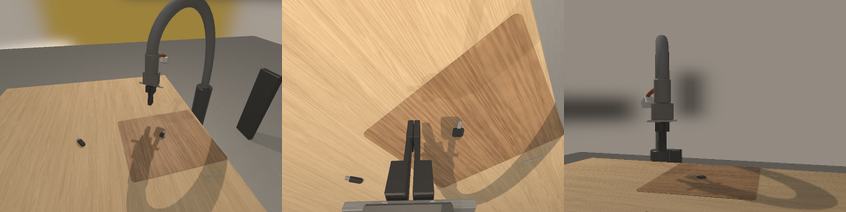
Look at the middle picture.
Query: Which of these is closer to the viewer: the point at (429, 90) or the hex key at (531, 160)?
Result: the point at (429, 90)
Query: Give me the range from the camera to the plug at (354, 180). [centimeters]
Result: 36.4cm
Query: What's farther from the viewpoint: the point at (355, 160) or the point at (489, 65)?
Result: the point at (355, 160)
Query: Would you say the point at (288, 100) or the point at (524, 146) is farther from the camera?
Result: the point at (524, 146)
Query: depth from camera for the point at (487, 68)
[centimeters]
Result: 21.9cm
